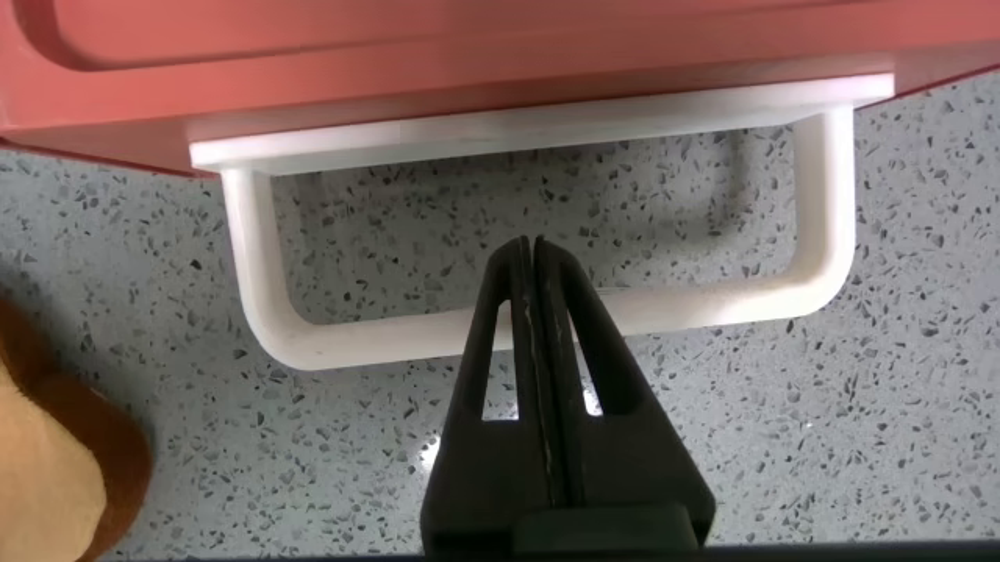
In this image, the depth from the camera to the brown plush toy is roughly 5.4 inches.
